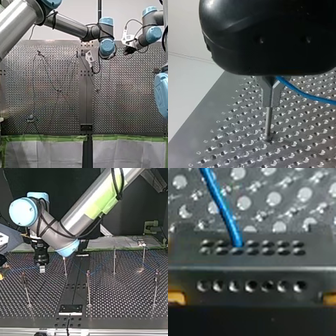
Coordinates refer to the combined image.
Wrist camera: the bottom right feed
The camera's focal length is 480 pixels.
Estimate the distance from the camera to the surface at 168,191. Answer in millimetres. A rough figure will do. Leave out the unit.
325
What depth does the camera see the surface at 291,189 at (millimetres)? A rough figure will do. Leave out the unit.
314
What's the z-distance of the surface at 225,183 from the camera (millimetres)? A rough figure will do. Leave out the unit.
318
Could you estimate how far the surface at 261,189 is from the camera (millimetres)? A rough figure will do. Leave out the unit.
316
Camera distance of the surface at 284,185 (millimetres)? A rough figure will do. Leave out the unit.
313
